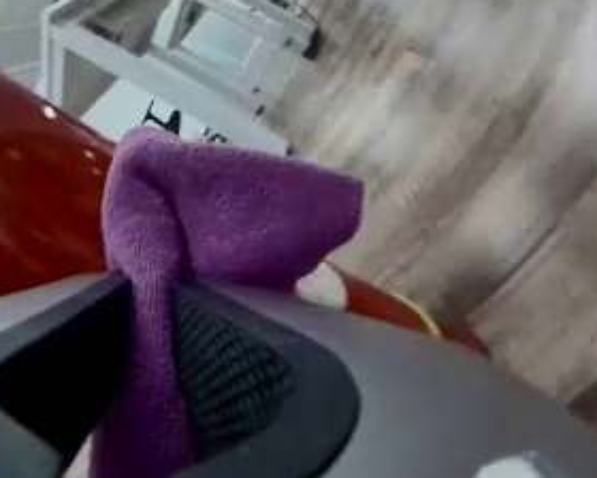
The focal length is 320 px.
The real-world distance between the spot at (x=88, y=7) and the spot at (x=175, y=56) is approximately 81 centimeters.
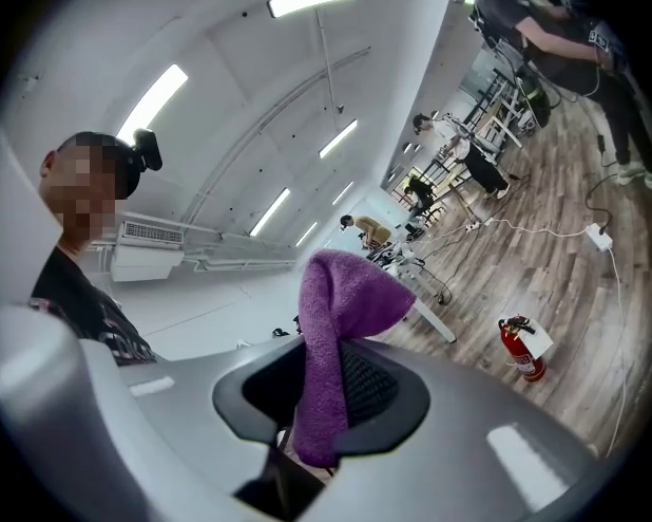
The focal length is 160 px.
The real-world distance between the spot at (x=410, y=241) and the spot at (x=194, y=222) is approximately 476 centimeters.
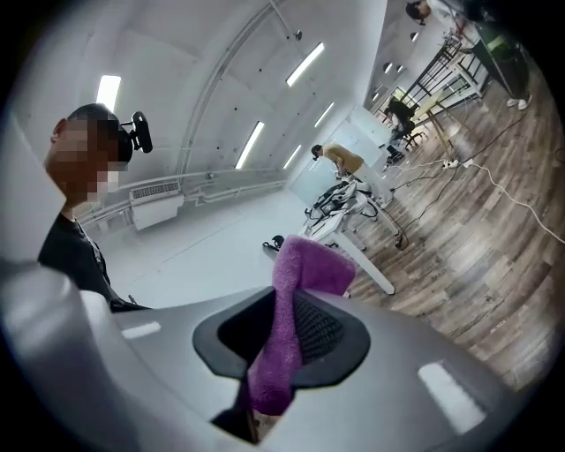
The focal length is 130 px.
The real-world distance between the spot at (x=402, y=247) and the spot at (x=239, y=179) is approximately 436 centimeters.
